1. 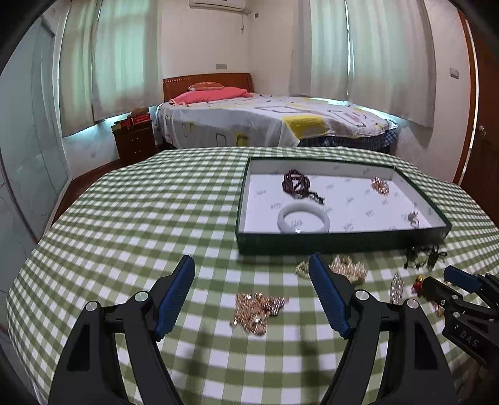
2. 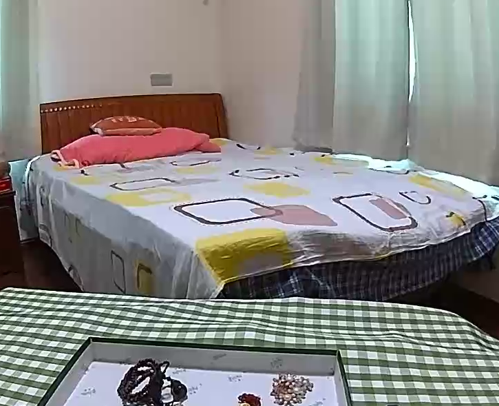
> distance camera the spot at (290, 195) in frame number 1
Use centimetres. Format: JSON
{"result_cm": 30.9}
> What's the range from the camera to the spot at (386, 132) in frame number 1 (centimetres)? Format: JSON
{"result_cm": 118.6}
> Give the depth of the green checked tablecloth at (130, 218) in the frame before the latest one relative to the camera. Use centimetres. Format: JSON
{"result_cm": 26.9}
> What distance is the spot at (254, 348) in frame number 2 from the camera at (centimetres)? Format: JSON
{"result_cm": 51.3}
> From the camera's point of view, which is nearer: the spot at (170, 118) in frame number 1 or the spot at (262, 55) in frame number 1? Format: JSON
{"result": "spot at (170, 118) in frame number 1"}
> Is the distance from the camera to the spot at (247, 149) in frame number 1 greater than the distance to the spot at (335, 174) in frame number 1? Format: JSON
{"result": true}
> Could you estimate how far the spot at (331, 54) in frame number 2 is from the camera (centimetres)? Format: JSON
{"result_cm": 224.7}
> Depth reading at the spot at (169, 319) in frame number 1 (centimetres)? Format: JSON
{"result_cm": 7.0}
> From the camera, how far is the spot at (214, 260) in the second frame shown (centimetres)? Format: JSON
{"result_cm": 82.2}
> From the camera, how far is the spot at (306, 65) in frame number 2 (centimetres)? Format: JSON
{"result_cm": 241.8}
